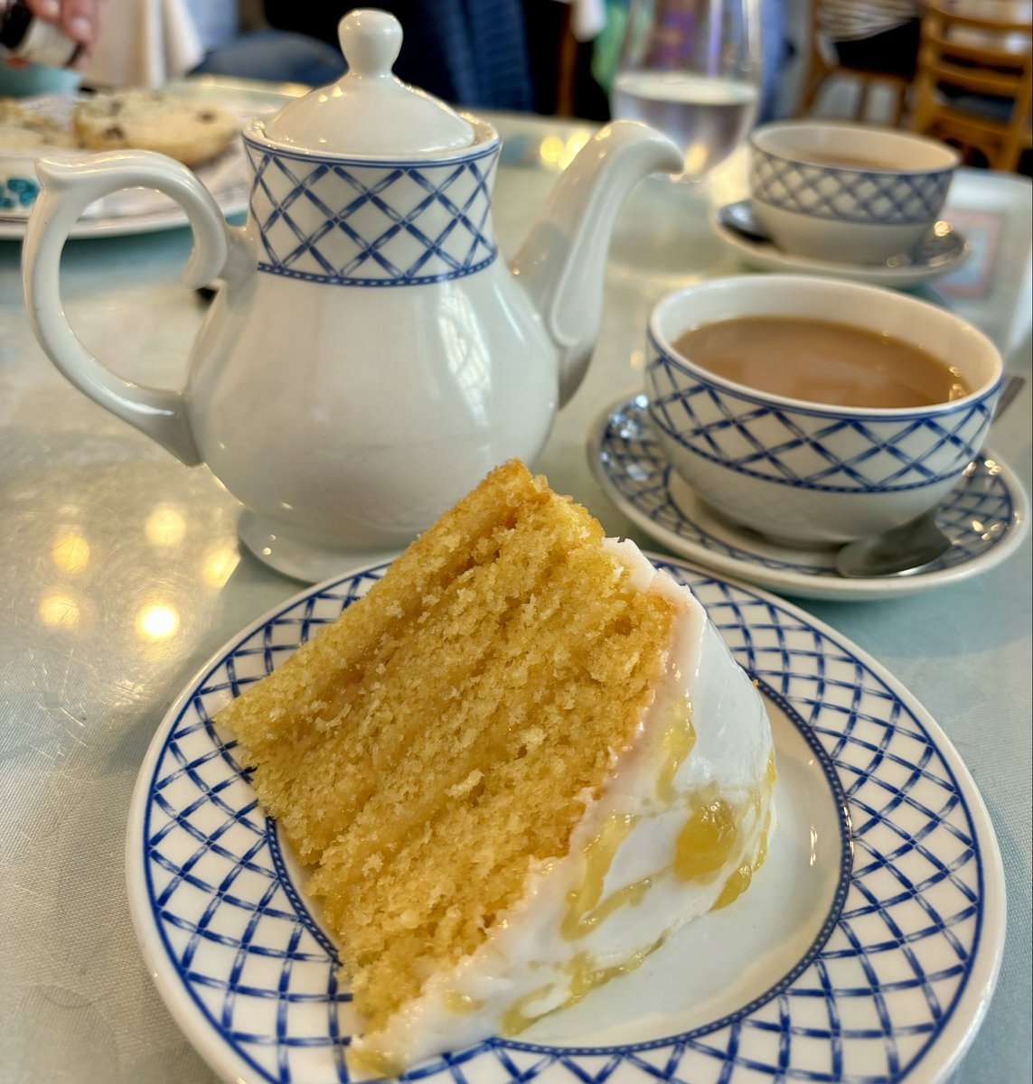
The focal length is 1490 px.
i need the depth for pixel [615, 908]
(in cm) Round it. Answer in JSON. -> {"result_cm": 35}
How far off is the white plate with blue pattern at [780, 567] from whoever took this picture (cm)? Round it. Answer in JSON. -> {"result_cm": 47}
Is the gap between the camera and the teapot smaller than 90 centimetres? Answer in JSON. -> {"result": true}
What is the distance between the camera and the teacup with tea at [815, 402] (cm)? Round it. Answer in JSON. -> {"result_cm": 48}
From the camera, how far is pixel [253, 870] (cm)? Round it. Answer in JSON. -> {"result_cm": 36}
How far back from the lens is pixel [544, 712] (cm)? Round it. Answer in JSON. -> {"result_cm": 38}
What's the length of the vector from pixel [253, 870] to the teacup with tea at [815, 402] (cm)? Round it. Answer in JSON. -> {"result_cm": 23}
